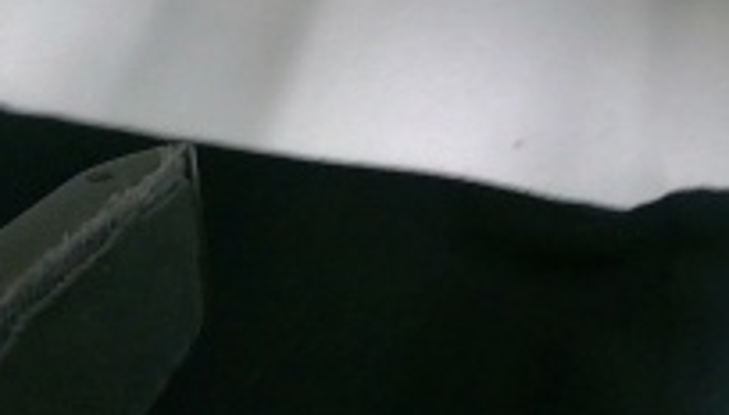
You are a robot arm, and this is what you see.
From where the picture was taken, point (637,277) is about 0.18 metres away.
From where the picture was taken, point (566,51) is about 0.21 metres away.
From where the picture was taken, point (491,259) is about 0.18 metres away.
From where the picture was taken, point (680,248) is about 0.18 metres away.
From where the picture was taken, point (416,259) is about 0.18 metres away.
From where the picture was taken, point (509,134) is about 0.20 metres away.
